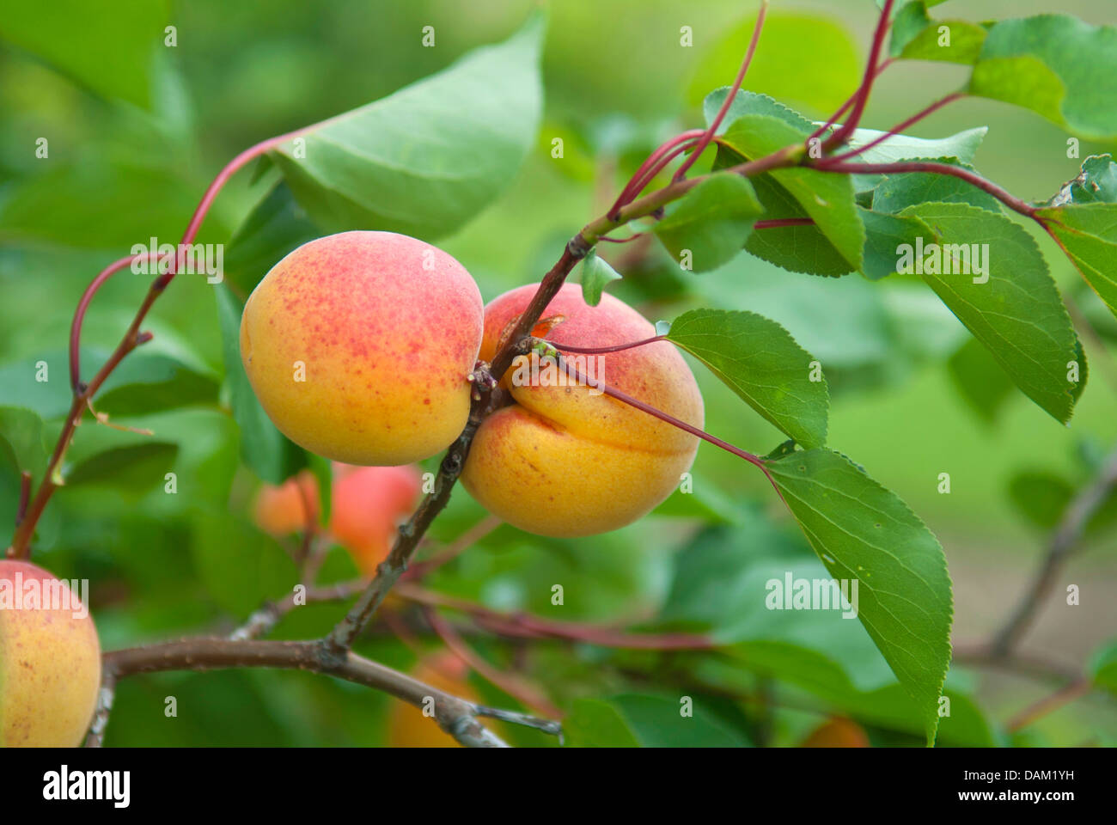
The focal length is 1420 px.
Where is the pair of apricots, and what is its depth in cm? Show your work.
Location: (412, 382)
Edges: (247, 305), (692, 460)
Apparent span = √((692 − 247)² + (460 − 305)²) = 471 px
True span ≈ 9.0 cm
Depth = focal length × true span ÷ apparent span = 1420 × 9.0 ÷ 471 = 27.1 cm
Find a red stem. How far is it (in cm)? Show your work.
Location: (125, 342)
Edges: (8, 553), (316, 125)
Apparent span = √((316 − 8)² + (553 − 125)²) = 527 px
True span ≈ 11.6 cm
Depth = focal length × true span ÷ apparent span = 1420 × 11.6 ÷ 527 = 31.3 cm
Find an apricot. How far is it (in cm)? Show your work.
Location: (582, 424)
Edges: (542, 534), (622, 302)
Apparent span = √((622 − 542)² + (534 − 302)²) = 245 px
True span ≈ 4.8 cm
Depth = focal length × true span ÷ apparent span = 1420 × 4.8 ÷ 245 = 27.8 cm
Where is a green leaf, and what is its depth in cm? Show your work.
Location: (877, 565)
Edges: (810, 452), (937, 724)
Apparent span = √((937 − 810)² + (724 − 452)²) = 300 px
True span ≈ 5.8 cm
Depth = focal length × true span ÷ apparent span = 1420 × 5.8 ÷ 300 = 27.5 cm
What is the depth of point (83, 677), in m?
0.288
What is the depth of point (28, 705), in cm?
27.8
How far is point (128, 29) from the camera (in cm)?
40.5
